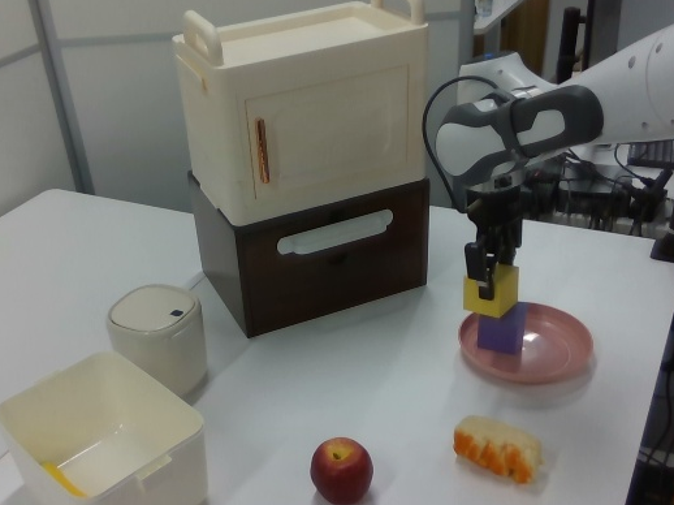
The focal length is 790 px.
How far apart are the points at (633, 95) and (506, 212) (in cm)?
36.1
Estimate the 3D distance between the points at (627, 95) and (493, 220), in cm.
36.6
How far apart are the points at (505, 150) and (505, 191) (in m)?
0.224
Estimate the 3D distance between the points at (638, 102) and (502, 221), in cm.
37.0
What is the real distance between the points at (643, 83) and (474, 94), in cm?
31.0
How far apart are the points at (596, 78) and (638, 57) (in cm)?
4.3
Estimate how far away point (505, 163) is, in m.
0.964
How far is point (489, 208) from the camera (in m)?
1.119
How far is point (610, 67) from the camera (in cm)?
79.0
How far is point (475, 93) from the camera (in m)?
1.045
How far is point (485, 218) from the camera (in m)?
1.129
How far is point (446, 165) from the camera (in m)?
0.994
